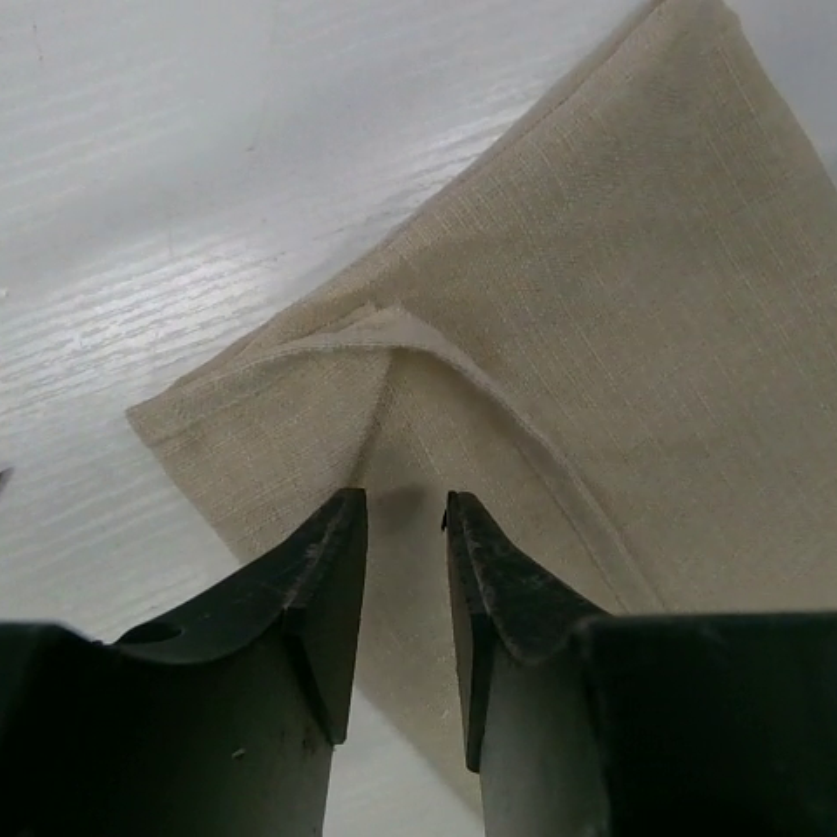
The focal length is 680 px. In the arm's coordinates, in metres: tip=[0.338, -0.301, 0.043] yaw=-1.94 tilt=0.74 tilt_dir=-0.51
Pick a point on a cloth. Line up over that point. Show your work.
Cloth: at (633, 335)
Spot straight below the gripper: (396, 474)
Offset right in the image: about 0.064 m
Offset up in the image: about 0.035 m
Image right, in the arm's axes = (cos(yaw), sin(yaw)) = (cos(-1.94), sin(-1.94)) = (-0.361, -0.933)
Image up, in the arm's axes = (-sin(yaw), cos(yaw)) = (0.933, -0.361)
Move = offset right * image right + offset up * image up = 0.064 * (-0.361, -0.933) + 0.035 * (0.933, -0.361) = (0.010, -0.072) m
Goal = tip + move = (0.338, -0.301) + (0.010, -0.072) = (0.348, -0.373) m
Length of the move = sqrt(0.010^2 + (-0.072)^2) = 0.073 m
Lined up to begin with (within 0.02 m)? 0.073 >= 0.02, so no
